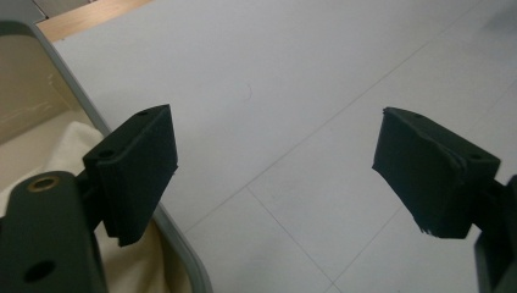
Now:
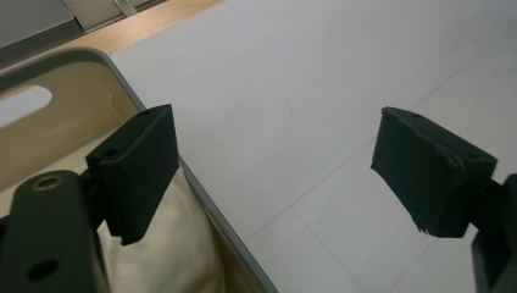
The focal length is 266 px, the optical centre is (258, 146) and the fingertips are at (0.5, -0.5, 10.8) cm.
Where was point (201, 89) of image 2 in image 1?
[157, 72]
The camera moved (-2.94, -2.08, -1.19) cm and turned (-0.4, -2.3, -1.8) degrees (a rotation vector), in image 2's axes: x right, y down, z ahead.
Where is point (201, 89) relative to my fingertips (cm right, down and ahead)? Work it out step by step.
In image 1: (157, 72)
Lens distortion: small
With the camera's turn undone = (157, 72) rotated by (0.4, 2.3, 1.8) degrees = (171, 68)
Shift in x = 171 − 201 = -30 px
Pixels from centre = 171 − 258 = -87 px
Depth = (focal length × move right − pixels from centre × move ahead) / shift = (266 × (-2.94) − (-87) × (-1.19)) / (-30) = (-782.04 − 103.53) / (-30) = -885.57 / (-30) = 29.5 cm
Right of the camera = (x − centre x) × depth / focal length = (201 − 258) × 29.5 / 266 = -6.3 cm
Down from the camera = (y − centre y) × depth / focal length = (89 − 146) × 29.5 / 266 = -6.3 cm
From the fingertips = (right, down, depth) − fingertips = (-6.3, -6.3, 29.5) − (0.5, -0.5, 10.8) = (-6.8, -5.8, 18.7) cm
Between the fingers? no
